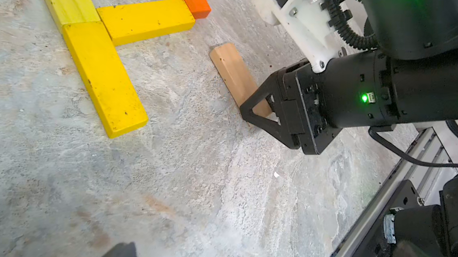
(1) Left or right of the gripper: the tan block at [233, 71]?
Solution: Left, judging by the image.
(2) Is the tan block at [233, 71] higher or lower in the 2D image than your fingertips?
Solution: In the 2D image, the tan block at [233, 71] appears higher than the fingertips.
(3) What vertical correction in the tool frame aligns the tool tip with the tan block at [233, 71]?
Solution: It's 2.4cm down.
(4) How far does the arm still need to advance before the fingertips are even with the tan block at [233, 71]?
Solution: Close to 21.7cm.
